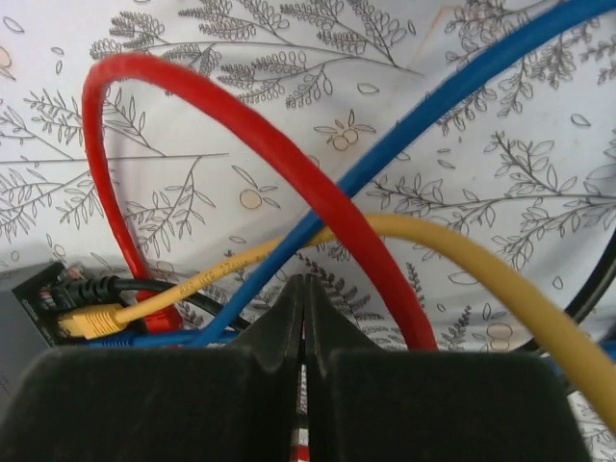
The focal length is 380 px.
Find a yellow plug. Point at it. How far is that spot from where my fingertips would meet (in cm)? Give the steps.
Where the fingertips would meet: at (304, 284), depth ≈ 14.9 cm
Yellow plug: at (94, 321), depth ≈ 16.6 cm
Forward = object depth - fingertip depth = 16.6 - 14.9 = 1.7 cm
Right of the fingertips ≈ -9.3 cm
Down from the fingertips ≈ 1.9 cm
Total distance = √(forward² + right² + down²) = √(1.7² + (-9.3)² + 1.9²) = 9.6 cm
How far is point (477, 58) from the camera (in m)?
0.103
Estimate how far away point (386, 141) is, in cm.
11.6
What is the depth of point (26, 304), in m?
0.161
